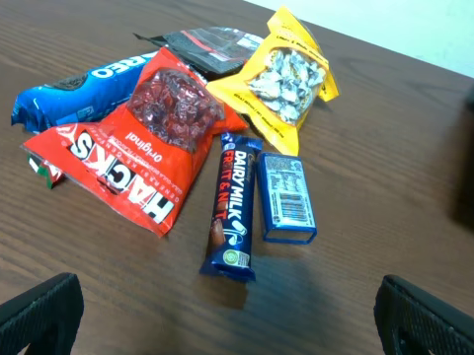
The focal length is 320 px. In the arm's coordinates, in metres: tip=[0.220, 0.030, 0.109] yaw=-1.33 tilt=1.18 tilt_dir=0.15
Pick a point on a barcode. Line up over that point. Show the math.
Barcode: pixel (293, 203)
Going straight down, the gripper lands: below the picture
Offset right in the picture ~ 0.075 m
Offset up in the picture ~ 0.114 m
Picture right, in the arm's axes = (cos(yaw), sin(yaw)) = (cos(-1.33), sin(-1.33)) = (0.238, -0.971)
Picture up, in the arm's axes = (-sin(yaw), cos(yaw)) = (0.971, 0.238)
Move = offset right * picture right + offset up * picture up = 0.075 * (0.238, -0.971) + 0.114 * (0.971, 0.238) = (0.129, -0.046) m
Target = tip + move = (0.220, 0.030) + (0.129, -0.046) = (0.349, -0.016) m
Distance to move = sqrt(0.129**2 + (-0.046)**2) = 0.137 m
Lined up before moving (within 0.02 m)? 0.137 >= 0.02, so no
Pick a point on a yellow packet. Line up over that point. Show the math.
Yellow packet: pixel (271, 92)
Going straight down, the gripper lands: below the picture
Offset right in the picture ~ 0.060 m
Offset up in the picture ~ 0.229 m
Picture right, in the arm's axes = (cos(yaw), sin(yaw)) = (cos(-1.33), sin(-1.33)) = (0.238, -0.971)
Picture up, in the arm's axes = (-sin(yaw), cos(yaw)) = (0.971, 0.238)
Move = offset right * picture right + offset up * picture up = 0.060 * (0.238, -0.971) + 0.229 * (0.971, 0.238) = (0.237, -0.004) m
Target = tip + move = (0.220, 0.030) + (0.237, -0.004) = (0.457, 0.026) m
Distance to move = sqrt(0.237**2 + (-0.004)**2) = 0.237 m
Lined up before moving (within 0.02 m)? 0.237 >= 0.02, so no
